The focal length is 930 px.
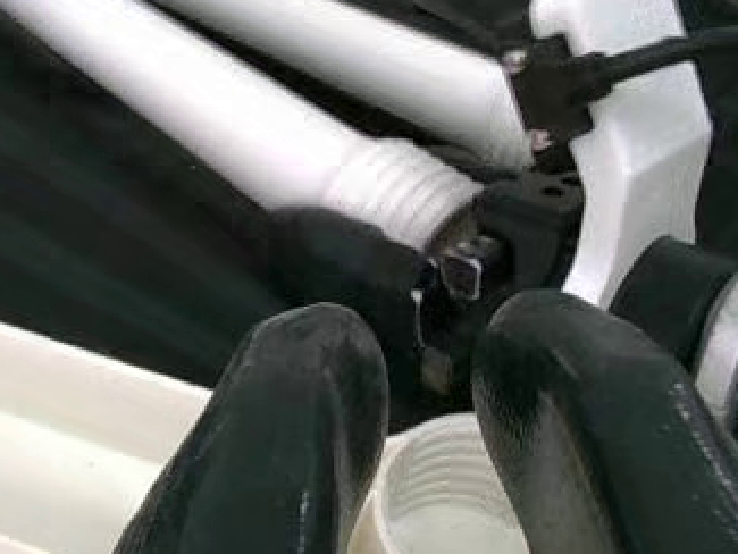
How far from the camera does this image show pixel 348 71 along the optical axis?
0.363 metres

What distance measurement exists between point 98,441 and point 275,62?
0.202 m

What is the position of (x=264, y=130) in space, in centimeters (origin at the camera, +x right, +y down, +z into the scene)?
(-3.5, -4.9, 30.9)

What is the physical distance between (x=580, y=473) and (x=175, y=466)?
0.031 meters

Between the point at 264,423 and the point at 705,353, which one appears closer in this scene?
the point at 264,423

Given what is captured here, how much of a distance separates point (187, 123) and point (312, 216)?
0.255 feet

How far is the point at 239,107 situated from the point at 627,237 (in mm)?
150

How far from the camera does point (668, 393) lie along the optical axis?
72 millimetres

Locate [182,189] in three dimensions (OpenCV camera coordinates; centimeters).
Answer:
(-6.6, -3.1, 33.0)

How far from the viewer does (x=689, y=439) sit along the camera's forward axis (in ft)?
0.221

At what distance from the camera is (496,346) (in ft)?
0.310

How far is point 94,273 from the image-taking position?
284mm

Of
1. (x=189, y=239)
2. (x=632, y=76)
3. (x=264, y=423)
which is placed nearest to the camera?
(x=264, y=423)

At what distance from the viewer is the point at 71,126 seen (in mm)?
349

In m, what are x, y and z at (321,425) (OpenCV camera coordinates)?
(-0.004, 0.012, 0.073)

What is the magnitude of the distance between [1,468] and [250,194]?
0.125 m

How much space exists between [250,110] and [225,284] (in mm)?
66

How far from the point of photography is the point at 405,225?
0.847ft

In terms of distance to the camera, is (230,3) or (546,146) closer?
(546,146)

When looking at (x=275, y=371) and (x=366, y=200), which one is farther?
(x=366, y=200)

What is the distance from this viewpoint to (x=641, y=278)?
223 millimetres

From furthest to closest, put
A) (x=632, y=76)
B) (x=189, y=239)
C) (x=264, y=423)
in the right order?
(x=189, y=239) → (x=632, y=76) → (x=264, y=423)

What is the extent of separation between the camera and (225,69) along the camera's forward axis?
33.3 centimetres
